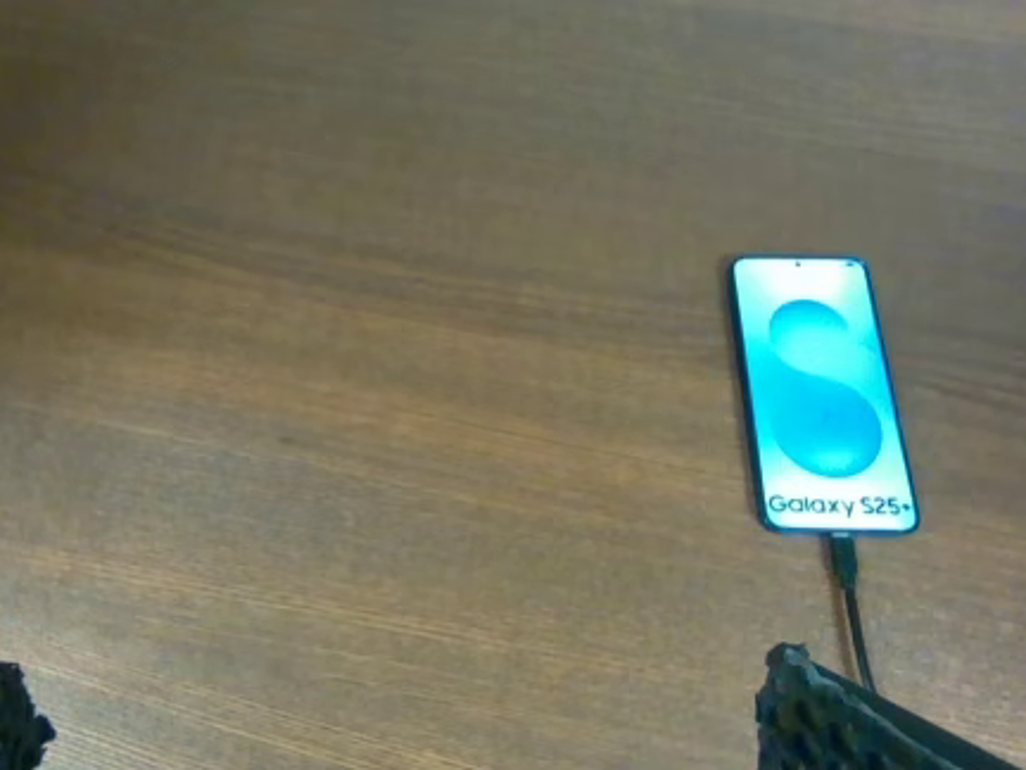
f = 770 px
What's the camera's distance to the phone, in m? Tell me briefly. Approximately 0.400 meters.
width of the phone, in m? Tell me briefly. Just about 0.079 meters.
